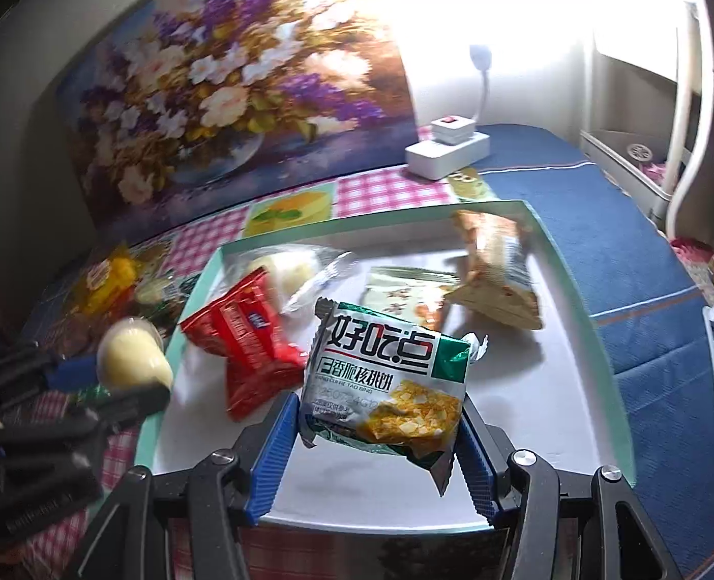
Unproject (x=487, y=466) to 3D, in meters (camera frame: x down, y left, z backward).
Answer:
(0.048, -0.036, -0.071)

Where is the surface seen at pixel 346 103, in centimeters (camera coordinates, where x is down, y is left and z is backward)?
(-24.0, 1.6, -35.2)

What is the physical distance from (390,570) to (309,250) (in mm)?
224

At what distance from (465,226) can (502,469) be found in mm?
186

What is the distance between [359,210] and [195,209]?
27.8 cm

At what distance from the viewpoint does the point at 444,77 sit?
408 millimetres

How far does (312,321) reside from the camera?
237mm

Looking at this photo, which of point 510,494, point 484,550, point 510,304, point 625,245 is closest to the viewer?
point 510,494

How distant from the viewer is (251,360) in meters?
0.18

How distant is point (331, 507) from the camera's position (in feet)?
0.47

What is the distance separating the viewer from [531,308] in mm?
175

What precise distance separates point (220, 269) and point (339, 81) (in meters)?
0.27

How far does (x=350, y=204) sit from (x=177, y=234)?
28.3 centimetres

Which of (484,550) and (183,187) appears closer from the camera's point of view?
(484,550)

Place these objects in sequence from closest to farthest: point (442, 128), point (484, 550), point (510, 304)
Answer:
point (484, 550) < point (510, 304) < point (442, 128)

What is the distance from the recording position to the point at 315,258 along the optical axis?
241mm

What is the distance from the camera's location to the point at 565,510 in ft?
0.18

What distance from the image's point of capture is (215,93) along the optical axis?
1.116 feet

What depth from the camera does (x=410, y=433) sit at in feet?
0.32

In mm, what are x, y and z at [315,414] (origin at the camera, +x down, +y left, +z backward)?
(44, 15, -106)

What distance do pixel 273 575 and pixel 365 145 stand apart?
44.3 cm

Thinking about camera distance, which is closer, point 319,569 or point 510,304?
point 319,569

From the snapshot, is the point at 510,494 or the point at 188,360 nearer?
the point at 510,494
